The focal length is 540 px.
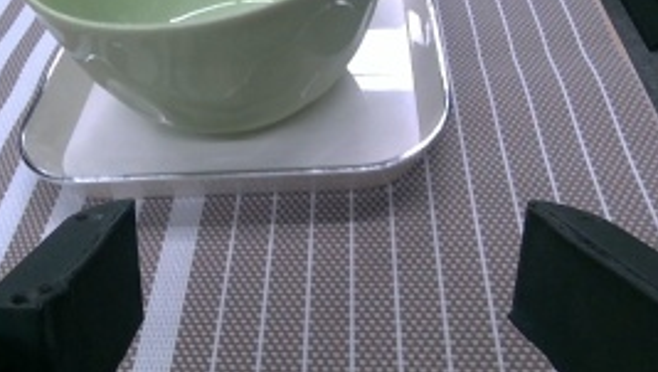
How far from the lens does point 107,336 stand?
0.078 meters

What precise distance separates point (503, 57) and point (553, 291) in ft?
0.500

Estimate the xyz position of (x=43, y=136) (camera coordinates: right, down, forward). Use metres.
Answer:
(-0.107, -0.018, 0.192)

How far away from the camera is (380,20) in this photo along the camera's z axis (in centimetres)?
23.7

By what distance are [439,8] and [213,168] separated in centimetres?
12.8

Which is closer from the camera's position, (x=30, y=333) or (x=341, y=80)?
(x=30, y=333)

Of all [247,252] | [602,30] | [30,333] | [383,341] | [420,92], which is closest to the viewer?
[30,333]

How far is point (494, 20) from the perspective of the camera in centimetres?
23.5

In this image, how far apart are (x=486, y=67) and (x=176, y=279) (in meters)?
0.143

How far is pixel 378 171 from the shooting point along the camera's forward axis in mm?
166

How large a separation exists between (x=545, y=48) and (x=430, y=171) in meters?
0.080

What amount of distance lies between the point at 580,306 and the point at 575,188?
106 mm

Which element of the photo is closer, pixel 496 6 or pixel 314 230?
pixel 314 230

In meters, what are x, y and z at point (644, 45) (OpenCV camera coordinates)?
(0.692, -0.309, 1.244)

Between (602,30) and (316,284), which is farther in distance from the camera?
(602,30)

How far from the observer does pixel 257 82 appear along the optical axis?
156mm

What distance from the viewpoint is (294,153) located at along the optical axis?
0.191 m

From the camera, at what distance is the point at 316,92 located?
0.611 feet

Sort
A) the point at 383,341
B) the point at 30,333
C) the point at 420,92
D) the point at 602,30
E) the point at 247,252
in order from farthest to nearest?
the point at 602,30 > the point at 420,92 > the point at 247,252 > the point at 383,341 > the point at 30,333

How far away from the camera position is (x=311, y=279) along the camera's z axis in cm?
16.3

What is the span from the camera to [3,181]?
198 millimetres

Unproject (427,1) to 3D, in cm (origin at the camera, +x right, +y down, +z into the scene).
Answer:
(3.9, -7.5, 22.3)

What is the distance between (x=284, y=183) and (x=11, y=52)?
0.173 metres
